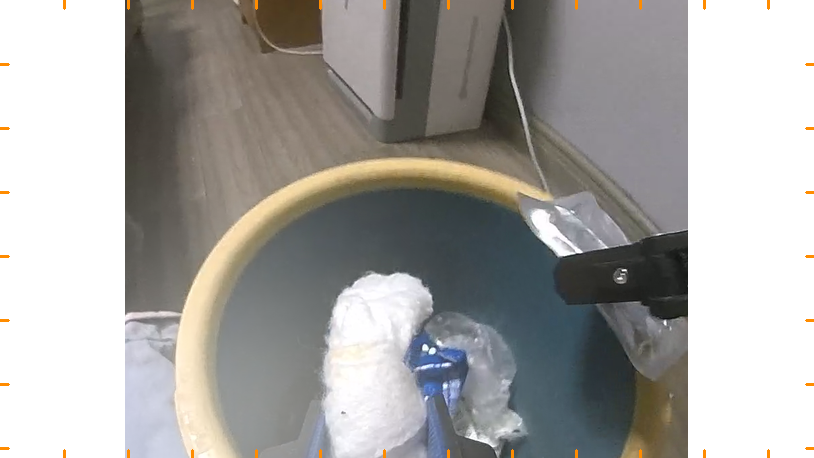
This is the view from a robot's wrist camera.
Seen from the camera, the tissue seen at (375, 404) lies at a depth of 10.1 cm.
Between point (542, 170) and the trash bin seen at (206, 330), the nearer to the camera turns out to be the trash bin seen at (206, 330).
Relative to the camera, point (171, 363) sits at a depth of 20.2 cm.
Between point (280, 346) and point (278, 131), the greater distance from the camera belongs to point (278, 131).
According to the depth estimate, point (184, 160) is 72.5 cm from the camera.
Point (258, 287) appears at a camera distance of 23.1 cm.
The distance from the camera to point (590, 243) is 16.9 cm.
